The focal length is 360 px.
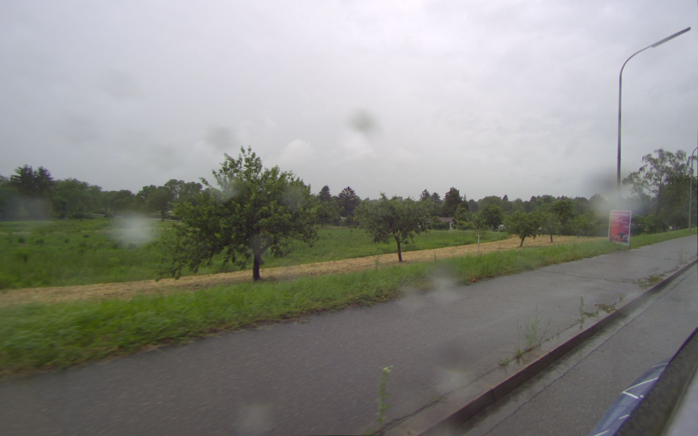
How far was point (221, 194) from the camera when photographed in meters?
15.7

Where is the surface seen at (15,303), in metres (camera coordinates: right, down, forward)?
(-12.74, 3.34, 13.96)

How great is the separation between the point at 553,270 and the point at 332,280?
36.4ft

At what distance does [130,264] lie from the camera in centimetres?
2845

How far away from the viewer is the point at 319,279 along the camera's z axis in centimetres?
1833

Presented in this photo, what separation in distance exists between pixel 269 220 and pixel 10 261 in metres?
20.4

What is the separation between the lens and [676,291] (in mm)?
7431

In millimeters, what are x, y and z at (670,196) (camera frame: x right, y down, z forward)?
(59952, -3014, 66250)

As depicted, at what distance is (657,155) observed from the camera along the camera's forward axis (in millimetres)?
64986

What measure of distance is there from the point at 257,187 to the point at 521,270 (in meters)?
11.0

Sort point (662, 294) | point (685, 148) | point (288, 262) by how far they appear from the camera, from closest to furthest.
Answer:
point (662, 294) < point (288, 262) < point (685, 148)

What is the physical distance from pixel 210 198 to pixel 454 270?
1190 centimetres

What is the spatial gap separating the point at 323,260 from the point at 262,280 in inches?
675

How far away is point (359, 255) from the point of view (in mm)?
38044

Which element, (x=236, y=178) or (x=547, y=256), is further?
(x=236, y=178)

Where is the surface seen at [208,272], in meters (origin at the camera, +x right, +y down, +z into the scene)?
(-10.13, 4.22, 26.97)

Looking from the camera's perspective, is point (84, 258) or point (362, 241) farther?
point (362, 241)

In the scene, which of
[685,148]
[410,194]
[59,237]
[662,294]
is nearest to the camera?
[662,294]

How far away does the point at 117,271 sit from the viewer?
24719mm

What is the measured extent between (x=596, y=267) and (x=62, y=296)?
1968cm

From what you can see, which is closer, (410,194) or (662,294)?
(662,294)

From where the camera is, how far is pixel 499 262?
858 centimetres

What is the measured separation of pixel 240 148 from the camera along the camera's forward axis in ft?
57.5
